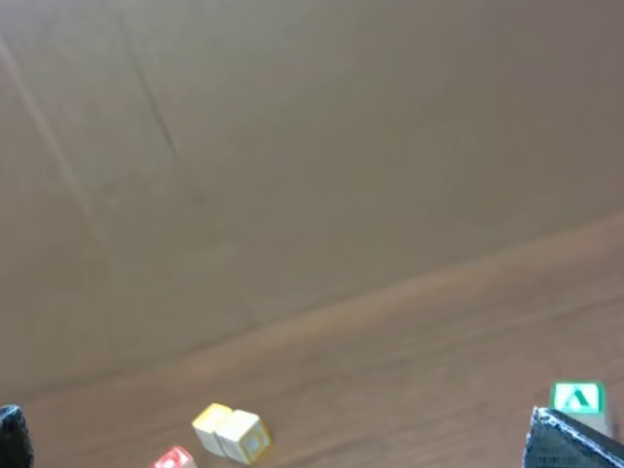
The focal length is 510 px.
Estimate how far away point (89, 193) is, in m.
0.640
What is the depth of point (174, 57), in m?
0.573
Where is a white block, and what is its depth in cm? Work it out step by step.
Location: (242, 434)
Endpoints: (227, 455), (260, 419)
Span in pixels = √((260 - 227)² + (455 - 419)²) = 49 px
Real span ≈ 4.3 cm
Distance = focal length · real span / span in pixels = 510 · 4.3 / 49 = 44.8 cm
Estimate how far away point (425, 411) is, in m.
0.408
